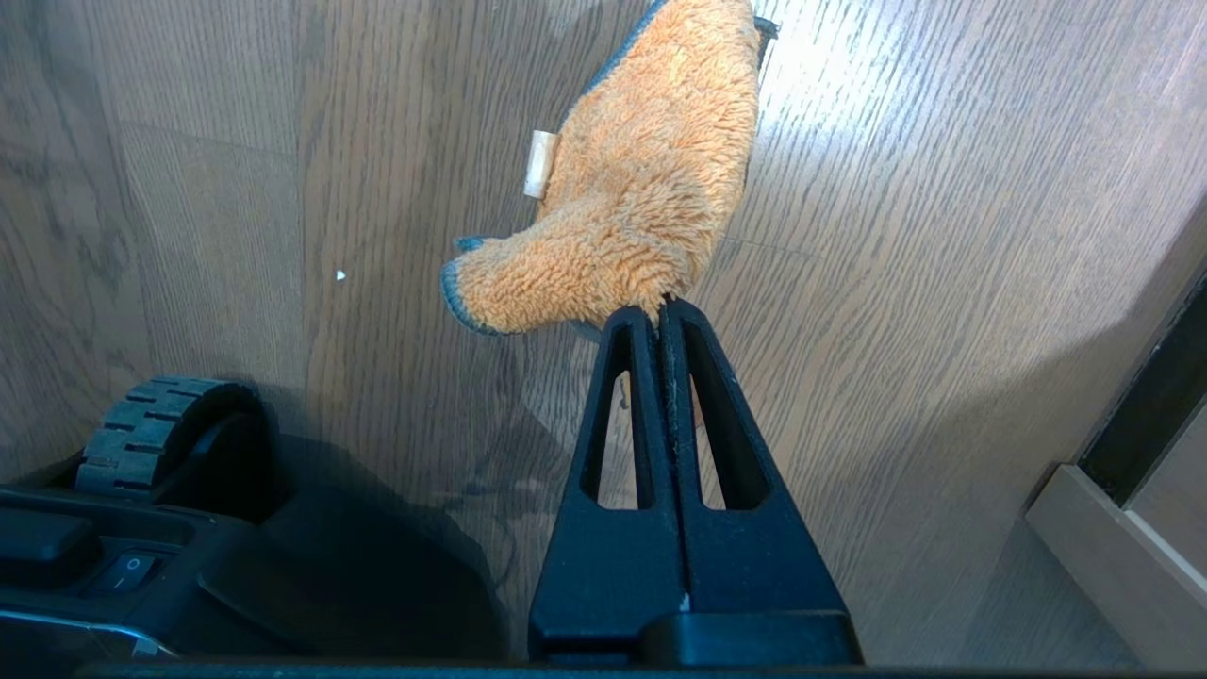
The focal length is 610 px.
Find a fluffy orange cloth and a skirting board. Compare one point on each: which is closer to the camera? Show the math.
Fluffy orange cloth: pixel (643, 194), depth ≈ 14.8 cm
Skirting board: pixel (1146, 587), depth ≈ 38.4 cm
Comparison: 14.8 < 38.4
Closer to the camera: fluffy orange cloth
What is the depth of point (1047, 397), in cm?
46.3
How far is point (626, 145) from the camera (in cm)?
15.9
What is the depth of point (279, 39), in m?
0.395
